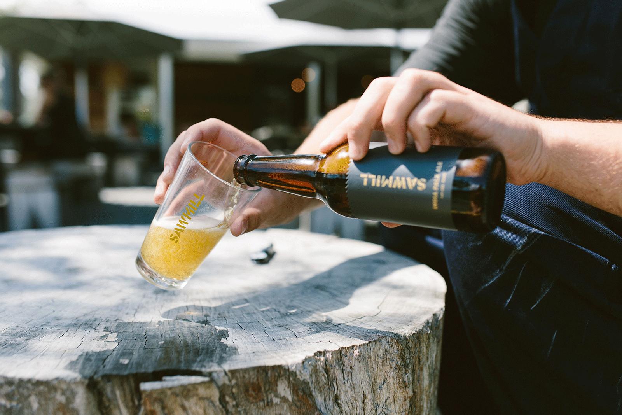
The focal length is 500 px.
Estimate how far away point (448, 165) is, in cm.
37.0
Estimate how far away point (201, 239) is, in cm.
48.9
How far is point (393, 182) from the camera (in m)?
0.388
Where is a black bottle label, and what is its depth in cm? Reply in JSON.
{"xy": [404, 186], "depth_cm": 38.3}
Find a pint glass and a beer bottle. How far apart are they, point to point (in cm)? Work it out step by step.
Pint glass: pixel (192, 216), depth ≈ 47.8 cm
Beer bottle: pixel (392, 183), depth ≈ 38.8 cm
Gap across the image ≈ 17.8 cm
Depth gap = 47.8 - 38.8 = 9.0 cm
Total distance = √(gap across the image² + depth gap²) = √(17.8² + 9.0²) = 19.9 cm
